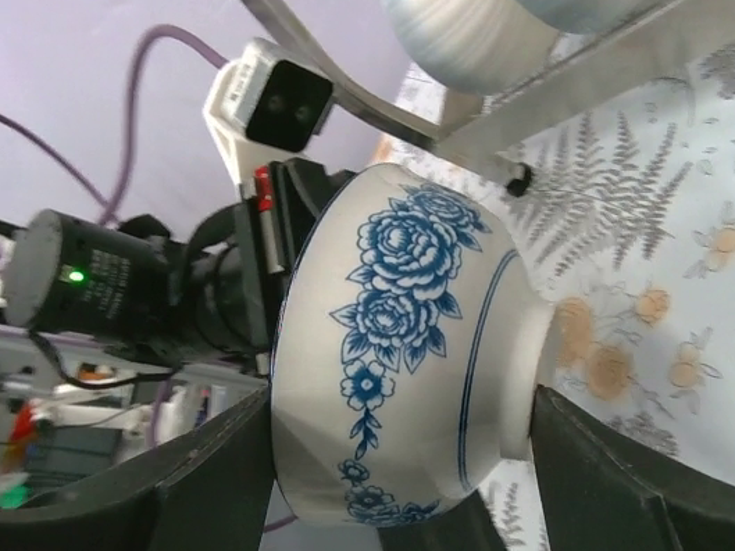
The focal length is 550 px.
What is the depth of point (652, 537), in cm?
7.1
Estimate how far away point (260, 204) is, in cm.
24.5
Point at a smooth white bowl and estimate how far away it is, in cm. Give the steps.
Location: (474, 39)
Edge pixels: (400, 42), (555, 42)
Size in pixels = 555 - 400 = 155 px
True size ~ 8.2 cm
Distance = focal length * true size / size in pixels = 550 * 8.2 / 155 = 29.1 cm
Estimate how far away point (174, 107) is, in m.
0.644
